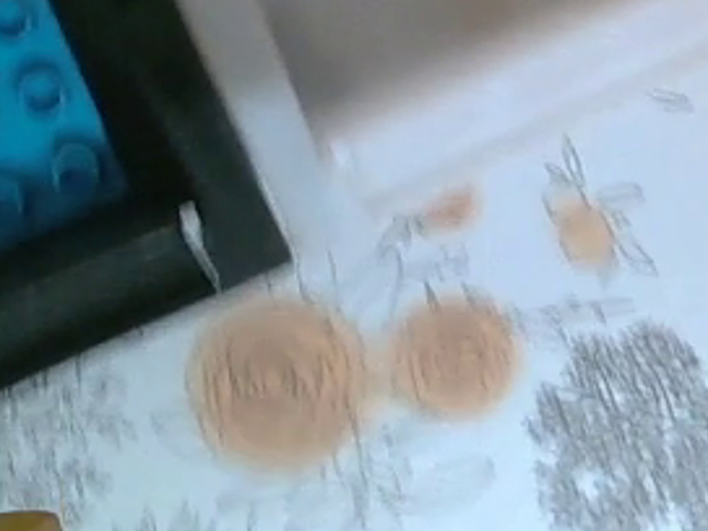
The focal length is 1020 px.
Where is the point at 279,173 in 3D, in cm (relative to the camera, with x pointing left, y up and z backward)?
(1.3, 1.6, -17.9)

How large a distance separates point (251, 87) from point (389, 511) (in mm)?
123

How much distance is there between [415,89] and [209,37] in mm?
51

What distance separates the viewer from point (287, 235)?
19.4cm

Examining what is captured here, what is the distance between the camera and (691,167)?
241mm

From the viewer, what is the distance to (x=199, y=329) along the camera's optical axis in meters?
0.23

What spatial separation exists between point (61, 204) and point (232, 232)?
42 millimetres

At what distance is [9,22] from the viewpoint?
0.20 meters

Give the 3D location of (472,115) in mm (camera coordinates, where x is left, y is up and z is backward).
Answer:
(-23, 29, -193)

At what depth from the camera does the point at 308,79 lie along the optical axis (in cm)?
22.6

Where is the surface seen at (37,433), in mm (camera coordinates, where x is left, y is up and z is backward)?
(71, -37, -234)

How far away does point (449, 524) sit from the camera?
24.6 cm

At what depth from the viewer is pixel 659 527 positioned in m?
0.25

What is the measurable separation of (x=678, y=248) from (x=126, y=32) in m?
0.15

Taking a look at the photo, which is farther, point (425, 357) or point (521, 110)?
point (425, 357)

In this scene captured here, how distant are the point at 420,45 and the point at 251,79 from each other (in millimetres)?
80

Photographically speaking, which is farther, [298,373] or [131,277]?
[298,373]

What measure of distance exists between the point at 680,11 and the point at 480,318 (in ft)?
0.28

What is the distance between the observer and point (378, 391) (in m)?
0.24

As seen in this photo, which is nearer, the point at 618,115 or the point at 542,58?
the point at 542,58

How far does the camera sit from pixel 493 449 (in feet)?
0.80
